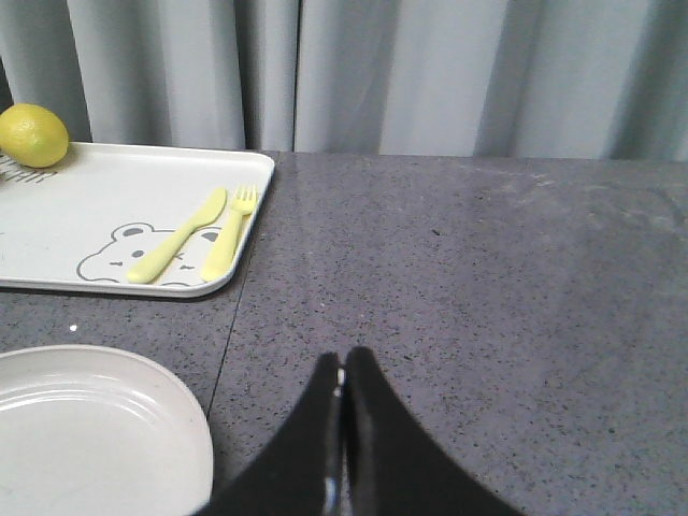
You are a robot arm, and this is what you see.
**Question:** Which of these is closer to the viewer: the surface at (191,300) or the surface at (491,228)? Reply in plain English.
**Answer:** That's the surface at (191,300).

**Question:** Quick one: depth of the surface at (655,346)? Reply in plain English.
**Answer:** About 0.379 m from the camera.

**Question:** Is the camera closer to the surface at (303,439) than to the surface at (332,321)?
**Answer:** Yes.

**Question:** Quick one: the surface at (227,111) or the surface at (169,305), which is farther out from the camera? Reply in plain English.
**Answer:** It would be the surface at (227,111).

